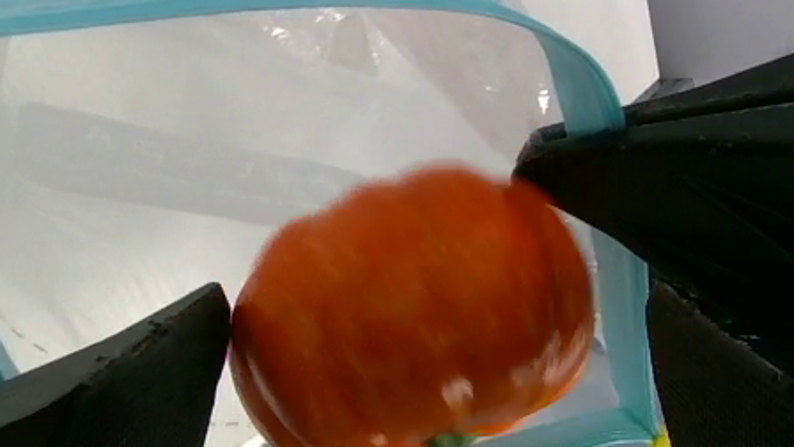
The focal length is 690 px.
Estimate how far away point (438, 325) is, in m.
0.124
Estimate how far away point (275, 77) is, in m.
0.345
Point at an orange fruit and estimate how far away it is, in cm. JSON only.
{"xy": [410, 316], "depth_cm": 12.4}
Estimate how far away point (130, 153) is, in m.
0.290
